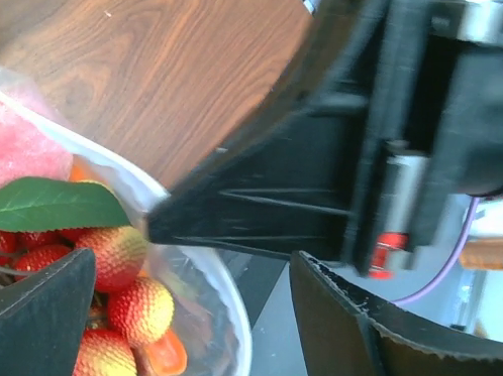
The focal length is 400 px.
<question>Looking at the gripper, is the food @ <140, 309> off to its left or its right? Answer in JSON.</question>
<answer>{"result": "left"}</answer>
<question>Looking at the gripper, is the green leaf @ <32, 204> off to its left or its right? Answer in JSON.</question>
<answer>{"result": "left"}</answer>
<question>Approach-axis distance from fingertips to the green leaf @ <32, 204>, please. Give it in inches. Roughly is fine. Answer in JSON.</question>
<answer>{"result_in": 2}</answer>
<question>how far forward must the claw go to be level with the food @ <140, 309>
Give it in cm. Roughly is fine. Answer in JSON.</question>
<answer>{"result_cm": 1}</answer>
